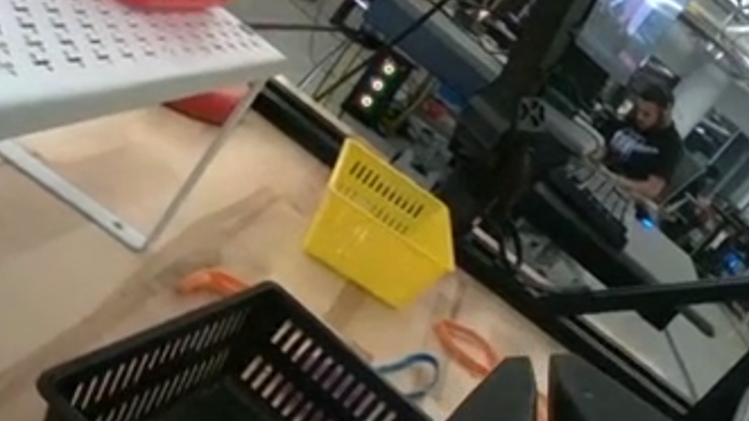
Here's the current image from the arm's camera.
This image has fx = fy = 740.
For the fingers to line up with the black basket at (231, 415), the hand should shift 12.9 cm to the left.
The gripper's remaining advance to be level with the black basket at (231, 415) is 20.7 cm.
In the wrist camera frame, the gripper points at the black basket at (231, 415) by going down.
